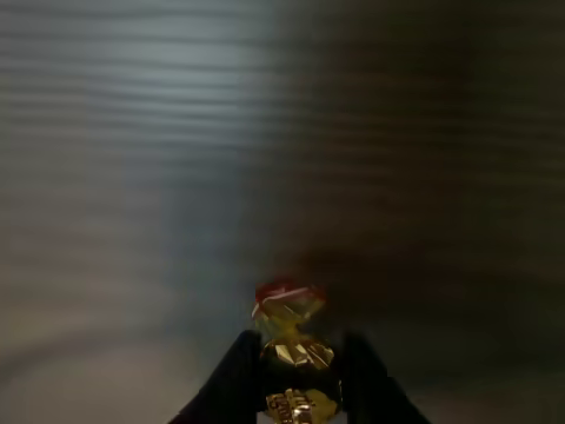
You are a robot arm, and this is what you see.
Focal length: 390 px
[request] How far does the spot at [37, 26] lie from the point of view of this shot? Measure in centimeters. Return JSON.
[reply] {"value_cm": 8.8}
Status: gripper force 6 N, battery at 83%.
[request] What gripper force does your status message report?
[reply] 6 N
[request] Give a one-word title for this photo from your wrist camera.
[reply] Candy
[request] How far is the spot at [386, 123] from where the picture was taken? Measure in centimeters. Return JSON.
[reply] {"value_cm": 8.9}
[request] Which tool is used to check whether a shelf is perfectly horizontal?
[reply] A spirit level
[request] Depth estimate for the gold-and-red wrapped candy seen at [286, 320], please. Measure in centimeters. Return JSON.
[reply] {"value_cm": 8.9}
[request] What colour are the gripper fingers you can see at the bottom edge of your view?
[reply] Black
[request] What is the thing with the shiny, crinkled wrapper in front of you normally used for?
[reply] It looks like a wrapped candy, which is normally eaten as a sweet treat.
